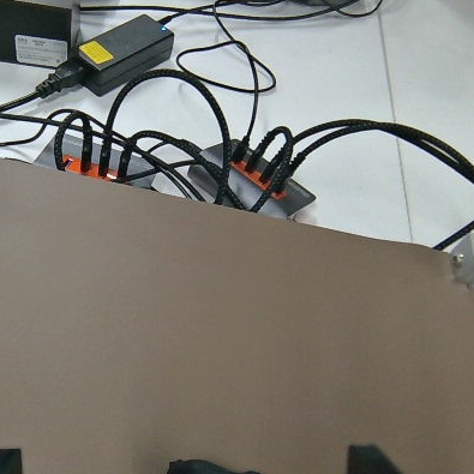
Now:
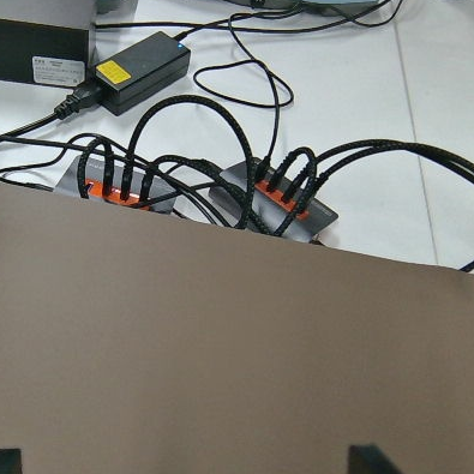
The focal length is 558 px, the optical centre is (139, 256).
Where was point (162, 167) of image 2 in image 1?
[141, 144]
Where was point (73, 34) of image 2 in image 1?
[56, 13]
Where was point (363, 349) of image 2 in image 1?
[333, 321]
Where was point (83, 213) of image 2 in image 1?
[61, 184]
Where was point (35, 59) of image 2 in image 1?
[18, 38]
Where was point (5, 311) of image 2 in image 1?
out of view
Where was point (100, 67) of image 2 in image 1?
[82, 47]
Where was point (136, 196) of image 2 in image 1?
[114, 172]
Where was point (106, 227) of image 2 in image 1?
[82, 199]
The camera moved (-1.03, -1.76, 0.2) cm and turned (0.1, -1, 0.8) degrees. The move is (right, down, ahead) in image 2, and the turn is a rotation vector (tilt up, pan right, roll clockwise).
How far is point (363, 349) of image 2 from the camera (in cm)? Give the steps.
Match in image 1: (333, 321)
Lens distortion: small
Corrected for the turn = (333, 321) rotated by (-0.1, 1, -0.8) degrees = (345, 320)
Parallax in y = 320 - 349 = -29 px
Pixels from centre = 320 - 256 = 64 px
Depth = (focal length * move down - pixels from centre * move ahead) / parallax = (558 * (-1.76) - 64 * 0.2) / (-29) = (-982.08 - 12.8) / (-29) = -994.88 / (-29) = 34.3 cm
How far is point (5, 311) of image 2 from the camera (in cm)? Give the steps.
Match in image 1: out of view, so can't triangulate
Estimated depth ~ 32.2 cm
